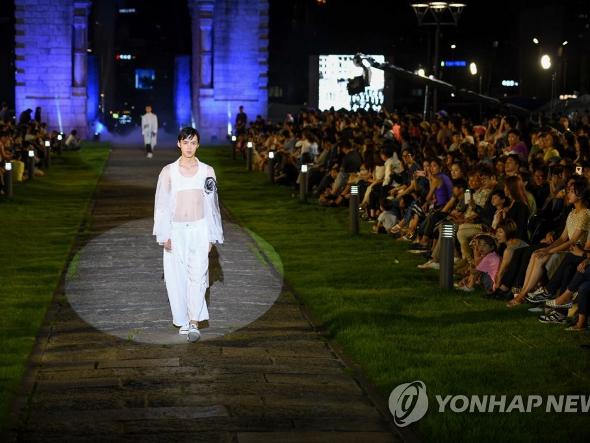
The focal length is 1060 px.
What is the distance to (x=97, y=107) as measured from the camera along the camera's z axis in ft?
173

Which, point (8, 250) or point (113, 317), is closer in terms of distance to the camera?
point (113, 317)

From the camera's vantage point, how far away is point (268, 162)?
2991 cm

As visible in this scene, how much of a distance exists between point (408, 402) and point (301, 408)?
827mm

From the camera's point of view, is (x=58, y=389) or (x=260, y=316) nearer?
(x=58, y=389)

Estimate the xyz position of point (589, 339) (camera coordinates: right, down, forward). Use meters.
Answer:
(2.78, 1.12, 9.95)

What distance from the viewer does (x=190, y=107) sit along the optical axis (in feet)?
196

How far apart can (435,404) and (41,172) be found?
2340 cm

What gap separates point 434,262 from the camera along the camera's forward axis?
1464cm

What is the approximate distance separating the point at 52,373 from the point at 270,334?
237cm

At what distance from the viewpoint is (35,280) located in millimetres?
13557

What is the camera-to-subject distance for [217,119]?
47.8 metres

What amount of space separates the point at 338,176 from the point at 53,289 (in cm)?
1035

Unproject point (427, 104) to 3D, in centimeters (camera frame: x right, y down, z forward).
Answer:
(470, -414, 3736)

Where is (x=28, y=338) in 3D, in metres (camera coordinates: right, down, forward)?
(-2.55, 1.12, 10.10)

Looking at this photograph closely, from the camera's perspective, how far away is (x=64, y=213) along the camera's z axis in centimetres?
2161

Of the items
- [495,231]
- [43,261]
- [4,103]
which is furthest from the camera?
[4,103]

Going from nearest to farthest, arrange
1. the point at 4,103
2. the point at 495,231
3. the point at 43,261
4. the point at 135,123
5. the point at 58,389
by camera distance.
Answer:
the point at 58,389, the point at 495,231, the point at 43,261, the point at 4,103, the point at 135,123

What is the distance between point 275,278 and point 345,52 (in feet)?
197

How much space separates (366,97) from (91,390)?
40.0 m

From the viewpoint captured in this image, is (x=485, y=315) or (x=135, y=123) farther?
(x=135, y=123)

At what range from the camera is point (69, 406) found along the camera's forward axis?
7783 mm

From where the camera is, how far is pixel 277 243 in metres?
17.3
